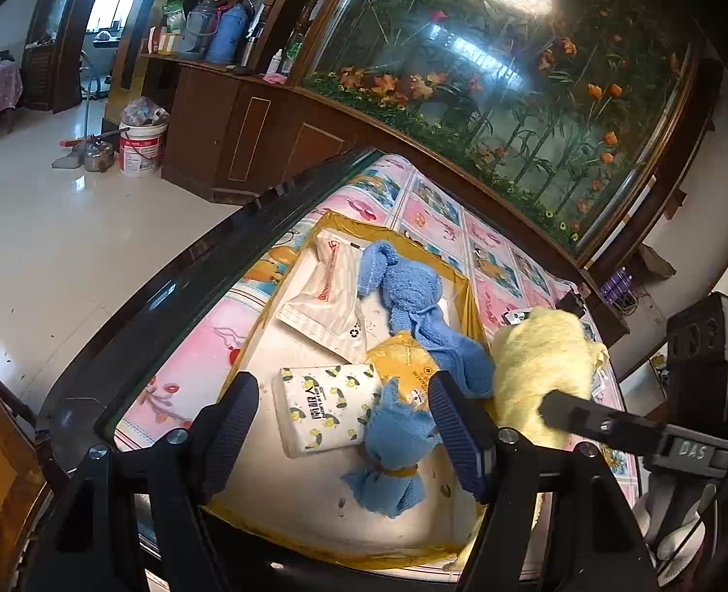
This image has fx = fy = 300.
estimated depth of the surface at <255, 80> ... 105.8cm
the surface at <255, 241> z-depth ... 28.0cm
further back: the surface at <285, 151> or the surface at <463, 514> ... the surface at <285, 151>
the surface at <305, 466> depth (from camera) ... 15.8cm
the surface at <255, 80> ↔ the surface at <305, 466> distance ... 149.7cm
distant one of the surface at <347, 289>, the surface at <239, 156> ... the surface at <239, 156>
